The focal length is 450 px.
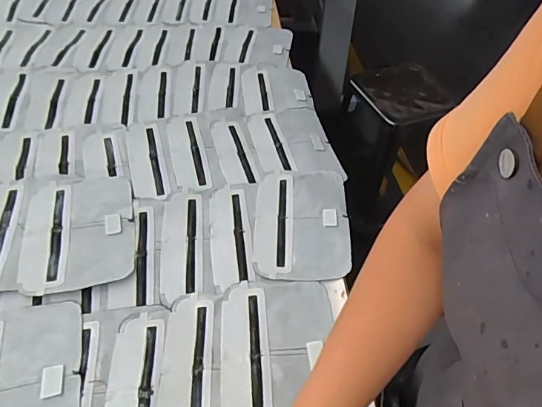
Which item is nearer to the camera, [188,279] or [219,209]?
[188,279]

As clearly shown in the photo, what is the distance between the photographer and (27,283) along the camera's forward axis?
1.820ft

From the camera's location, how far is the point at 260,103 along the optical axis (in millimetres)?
806

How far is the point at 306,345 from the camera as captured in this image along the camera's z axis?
51.1cm

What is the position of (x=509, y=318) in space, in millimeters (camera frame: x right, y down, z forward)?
(109, 52, 197)

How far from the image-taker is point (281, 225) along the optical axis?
625 mm

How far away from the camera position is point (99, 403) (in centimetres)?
47.4

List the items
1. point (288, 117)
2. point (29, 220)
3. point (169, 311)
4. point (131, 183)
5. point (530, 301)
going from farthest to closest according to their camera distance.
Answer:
1. point (288, 117)
2. point (131, 183)
3. point (29, 220)
4. point (169, 311)
5. point (530, 301)

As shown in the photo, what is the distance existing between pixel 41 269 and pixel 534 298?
54.3 centimetres

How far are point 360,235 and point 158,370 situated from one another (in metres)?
1.00

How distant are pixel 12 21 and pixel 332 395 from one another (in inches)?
40.07

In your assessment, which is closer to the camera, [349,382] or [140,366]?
[349,382]

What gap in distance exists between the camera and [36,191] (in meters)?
0.66

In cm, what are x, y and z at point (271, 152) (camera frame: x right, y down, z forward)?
(0.3, -8.1, 71.9)

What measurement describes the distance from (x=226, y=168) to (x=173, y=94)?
20.3 cm

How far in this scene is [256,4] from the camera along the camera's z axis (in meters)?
1.04

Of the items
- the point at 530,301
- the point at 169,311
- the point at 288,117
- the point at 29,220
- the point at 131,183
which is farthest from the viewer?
the point at 288,117

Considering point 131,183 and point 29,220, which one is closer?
point 29,220

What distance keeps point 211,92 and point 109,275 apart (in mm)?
412

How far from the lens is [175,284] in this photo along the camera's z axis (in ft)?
1.85

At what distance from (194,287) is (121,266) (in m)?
0.09

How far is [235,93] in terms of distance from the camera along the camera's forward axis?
2.737 feet

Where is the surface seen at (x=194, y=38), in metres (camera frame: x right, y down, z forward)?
(-0.159, -0.349, 0.972)
